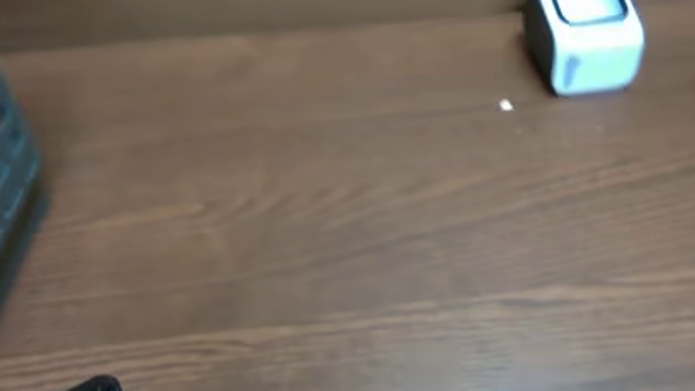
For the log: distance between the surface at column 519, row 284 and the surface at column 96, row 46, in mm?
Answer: ~511 millimetres
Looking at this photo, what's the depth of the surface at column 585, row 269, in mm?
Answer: 391 millimetres from the camera.
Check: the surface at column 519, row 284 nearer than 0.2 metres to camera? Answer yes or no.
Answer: no
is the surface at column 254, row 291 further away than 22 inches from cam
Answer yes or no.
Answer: no
